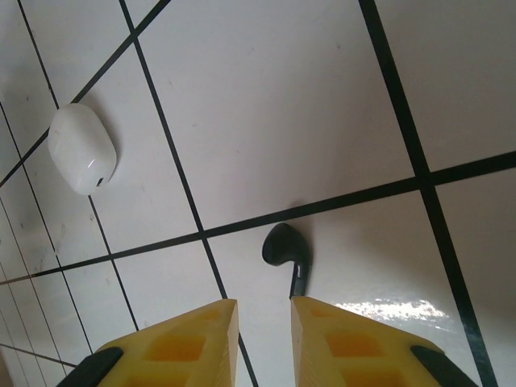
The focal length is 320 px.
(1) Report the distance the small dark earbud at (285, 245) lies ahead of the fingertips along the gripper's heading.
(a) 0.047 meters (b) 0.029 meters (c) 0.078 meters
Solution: b
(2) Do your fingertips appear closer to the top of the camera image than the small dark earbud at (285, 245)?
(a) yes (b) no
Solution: b
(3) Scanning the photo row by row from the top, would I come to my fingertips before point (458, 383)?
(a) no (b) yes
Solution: b
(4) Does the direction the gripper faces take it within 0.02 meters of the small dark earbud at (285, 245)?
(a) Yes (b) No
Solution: a
